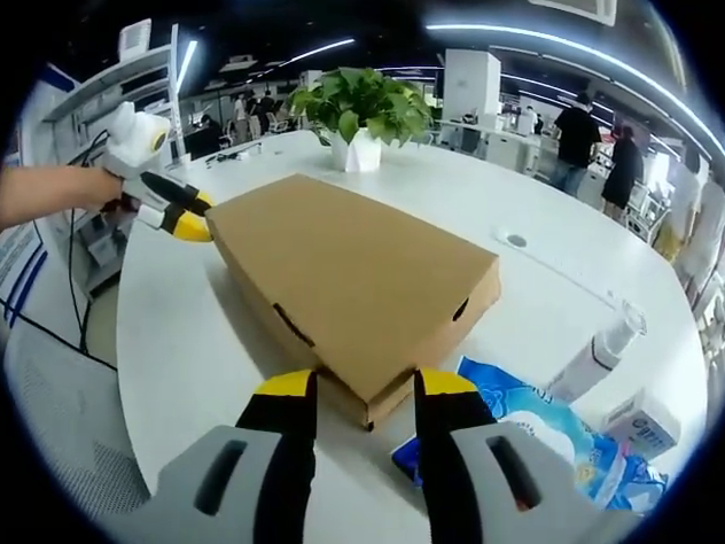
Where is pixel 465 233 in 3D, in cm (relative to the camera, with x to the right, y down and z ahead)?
(17.1, -6.4, 37.4)

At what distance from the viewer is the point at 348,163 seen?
602mm

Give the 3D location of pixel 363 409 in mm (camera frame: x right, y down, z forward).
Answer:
(0, 65, 101)

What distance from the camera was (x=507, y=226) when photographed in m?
0.400

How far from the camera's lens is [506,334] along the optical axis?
0.220 metres

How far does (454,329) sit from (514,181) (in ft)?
2.469

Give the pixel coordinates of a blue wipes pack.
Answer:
[536,437]

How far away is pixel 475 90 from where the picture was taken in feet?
11.484

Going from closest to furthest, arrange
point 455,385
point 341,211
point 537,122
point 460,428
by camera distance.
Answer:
point 460,428 < point 455,385 < point 341,211 < point 537,122

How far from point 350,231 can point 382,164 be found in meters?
0.581

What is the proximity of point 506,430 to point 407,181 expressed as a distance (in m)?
0.583

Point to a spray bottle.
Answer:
(595, 351)

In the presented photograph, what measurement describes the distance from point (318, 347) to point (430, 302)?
6.6 centimetres

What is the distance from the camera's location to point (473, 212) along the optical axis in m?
0.437

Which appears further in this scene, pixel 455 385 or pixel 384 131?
pixel 384 131

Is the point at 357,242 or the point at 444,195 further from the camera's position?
the point at 444,195

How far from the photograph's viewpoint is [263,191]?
0.900ft

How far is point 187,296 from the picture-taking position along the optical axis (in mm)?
266

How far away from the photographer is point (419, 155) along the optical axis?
0.810m
